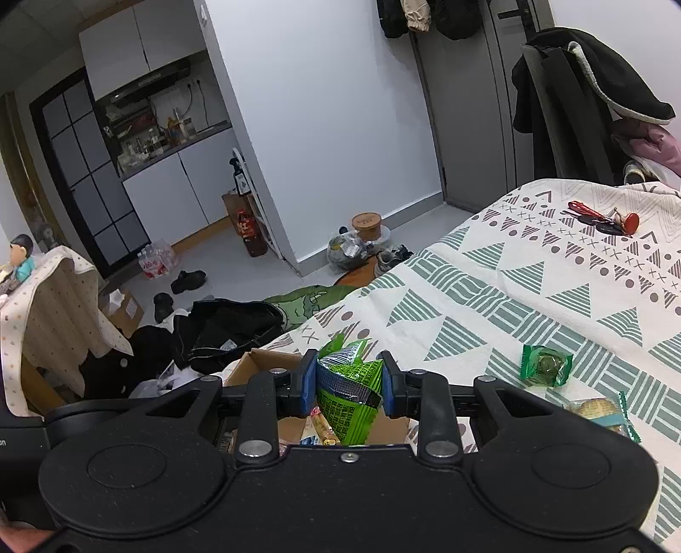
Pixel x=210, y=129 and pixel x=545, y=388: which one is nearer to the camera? pixel x=545, y=388
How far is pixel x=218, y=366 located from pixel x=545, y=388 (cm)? 83.6 cm
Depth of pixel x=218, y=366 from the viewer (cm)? 85.2 cm
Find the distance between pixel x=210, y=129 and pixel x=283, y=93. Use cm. 139.3 cm
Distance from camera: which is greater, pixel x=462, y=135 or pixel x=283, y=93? pixel x=462, y=135
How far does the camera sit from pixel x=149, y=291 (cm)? 186.4 cm
